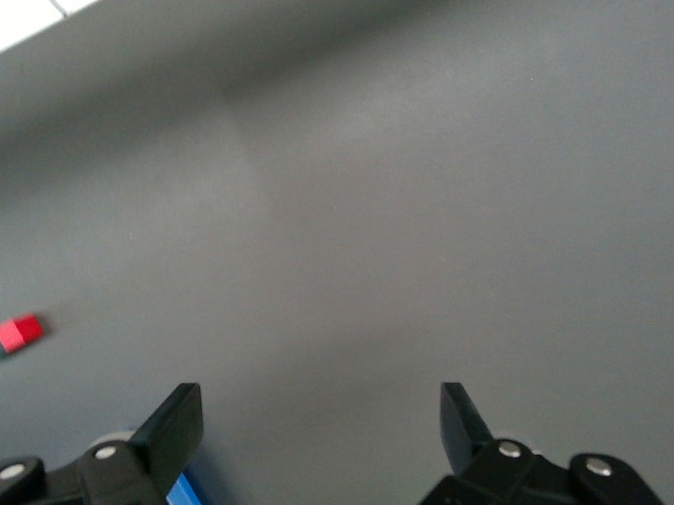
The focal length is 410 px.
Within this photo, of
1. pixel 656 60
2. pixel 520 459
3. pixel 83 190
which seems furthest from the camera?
pixel 83 190

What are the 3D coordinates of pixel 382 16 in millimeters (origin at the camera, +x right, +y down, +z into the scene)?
(57, -313, 531)

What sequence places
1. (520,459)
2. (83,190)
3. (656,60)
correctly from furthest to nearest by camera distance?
1. (83,190)
2. (656,60)
3. (520,459)

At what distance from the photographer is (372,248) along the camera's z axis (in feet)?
1.885

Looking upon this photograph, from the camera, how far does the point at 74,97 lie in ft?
1.882

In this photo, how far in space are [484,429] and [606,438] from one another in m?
0.620

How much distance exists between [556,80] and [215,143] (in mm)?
465

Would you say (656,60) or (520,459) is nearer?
(520,459)

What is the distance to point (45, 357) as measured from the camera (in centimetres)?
63.5

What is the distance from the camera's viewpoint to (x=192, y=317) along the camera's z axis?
1.991 feet

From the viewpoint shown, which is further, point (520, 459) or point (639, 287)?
point (639, 287)

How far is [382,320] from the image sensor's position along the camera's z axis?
1.927 ft

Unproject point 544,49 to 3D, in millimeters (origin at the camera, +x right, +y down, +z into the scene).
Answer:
(266, -265, 523)

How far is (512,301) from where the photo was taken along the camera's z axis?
57.0 cm

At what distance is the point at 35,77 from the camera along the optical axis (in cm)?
57.3

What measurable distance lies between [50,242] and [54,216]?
4.1cm

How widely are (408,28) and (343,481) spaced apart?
0.660 metres

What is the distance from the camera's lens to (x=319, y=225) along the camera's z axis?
1.886 feet

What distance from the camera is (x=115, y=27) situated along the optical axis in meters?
0.556

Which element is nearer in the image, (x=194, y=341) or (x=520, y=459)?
(x=520, y=459)

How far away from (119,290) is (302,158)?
1.118 feet

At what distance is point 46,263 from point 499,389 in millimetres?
701

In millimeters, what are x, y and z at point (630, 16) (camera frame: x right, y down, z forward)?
(367, -301, 511)
